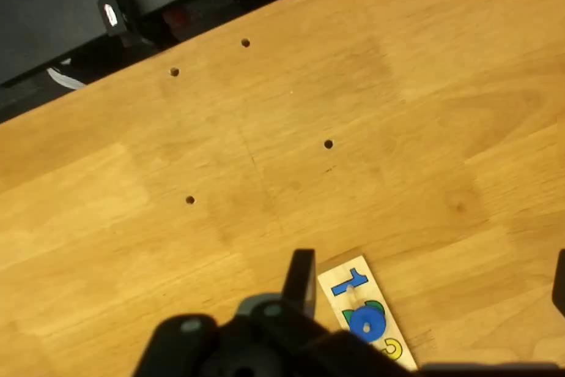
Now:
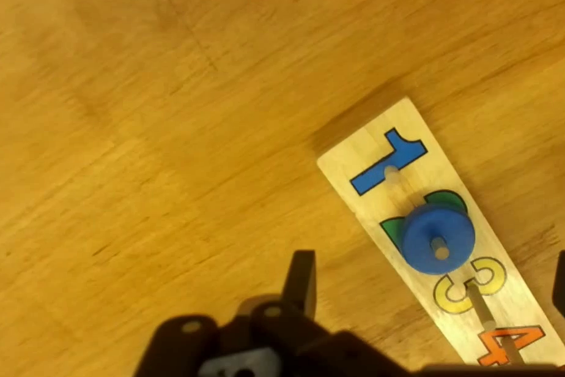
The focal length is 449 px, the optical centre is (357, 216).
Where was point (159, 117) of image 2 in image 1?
[252, 245]
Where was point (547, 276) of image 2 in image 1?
[427, 358]
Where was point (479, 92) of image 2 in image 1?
[396, 258]
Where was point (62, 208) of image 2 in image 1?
[196, 278]
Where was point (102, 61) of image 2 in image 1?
[235, 218]
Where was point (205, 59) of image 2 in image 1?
[278, 225]
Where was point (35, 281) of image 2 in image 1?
[170, 311]
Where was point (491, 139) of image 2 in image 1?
[401, 281]
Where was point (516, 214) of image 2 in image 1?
[412, 320]
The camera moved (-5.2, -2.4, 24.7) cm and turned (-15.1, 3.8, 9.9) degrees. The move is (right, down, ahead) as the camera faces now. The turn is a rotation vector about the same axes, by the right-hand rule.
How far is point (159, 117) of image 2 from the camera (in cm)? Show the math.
In image 1: (252, 245)
Lens distortion: small
Corrected for the turn = (252, 245) rotated by (15.1, -3.8, -9.9) degrees = (215, 147)
Disparity in x = 215 - 159 = 56 px
Pixels from centre = 215 - 357 = -142 px
Depth = (focal length × move right - pixels from centre × move ahead) / disparity = (449 × (-5.2) - (-142) × 24.7) / 56 = (-2334.8 - (-3507.4)) / 56 = 1172.6 / 56 = 20.9 cm
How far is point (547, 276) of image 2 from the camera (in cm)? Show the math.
In image 1: (427, 358)
Lens distortion: small
Corrected for the turn = (427, 358) rotated by (15.1, -3.8, -9.9) degrees = (407, 224)
Disparity in x = 407 - 547 = -140 px
Pixels from centre = 407 - 357 = 50 px
Depth = (focal length × move right - pixels from centre × move ahead) / disparity = (449 × (-5.2) - 50 × 24.7) / (-140) = (-2334.8 - 1235) / (-140) = -3569.8 / (-140) = 25.5 cm
